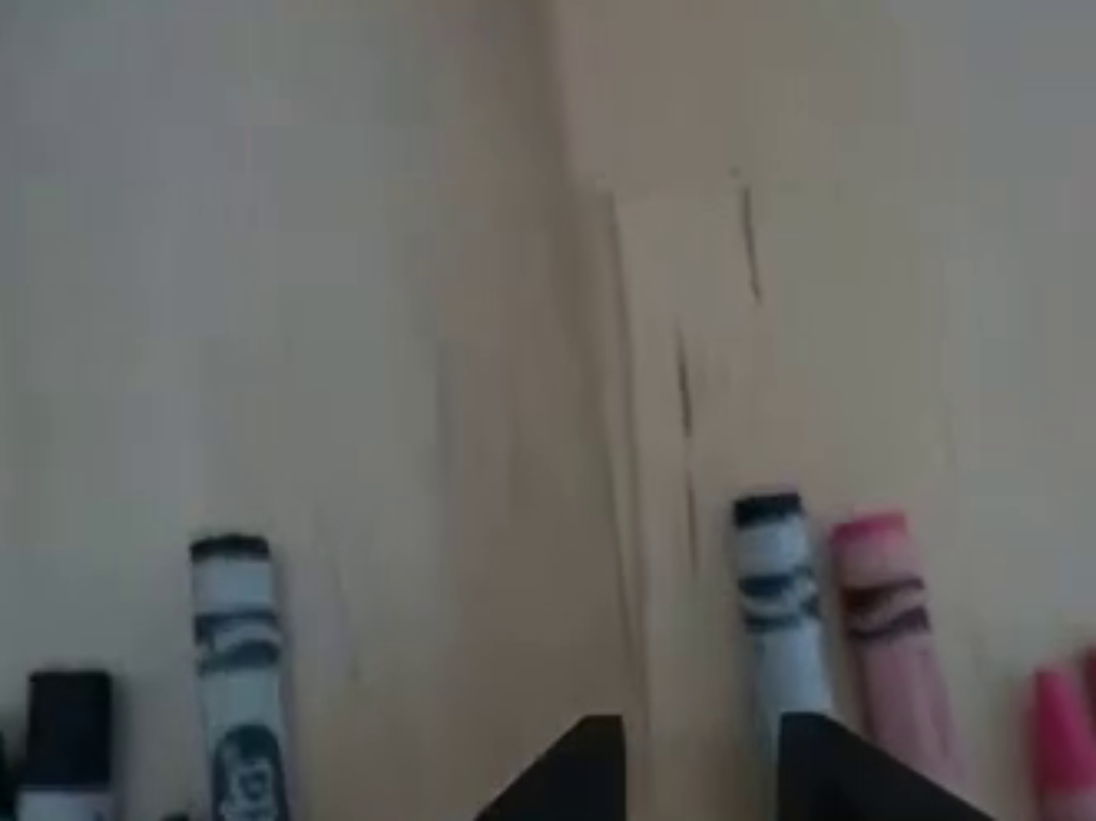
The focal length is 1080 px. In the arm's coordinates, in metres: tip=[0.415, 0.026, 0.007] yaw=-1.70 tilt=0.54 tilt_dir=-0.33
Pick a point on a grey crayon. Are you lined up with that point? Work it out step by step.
Grey crayon: at (786, 614)
Going straight down, the gripper lands at: (685, 751)
Offset right in the picture ~ 0.011 m
Offset up in the picture ~ 0.016 m
Picture right, in the arm's axes = (cos(yaw), sin(yaw)) = (cos(-1.70), sin(-1.70)) = (-0.129, -0.992)
Picture up, in the arm's axes = (-sin(yaw), cos(yaw)) = (0.992, -0.129)
Move = offset right * picture right + offset up * picture up = 0.011 * (-0.129, -0.992) + 0.016 * (0.992, -0.129) = (0.014, -0.013) m
Goal = tip + move = (0.415, 0.026) + (0.014, -0.013) = (0.429, 0.013) m
Distance to move = sqrt(0.014**2 + (-0.013)**2) = 0.019 m
Lined up (within 0.02 m)? 0.019 < 0.02, so yes
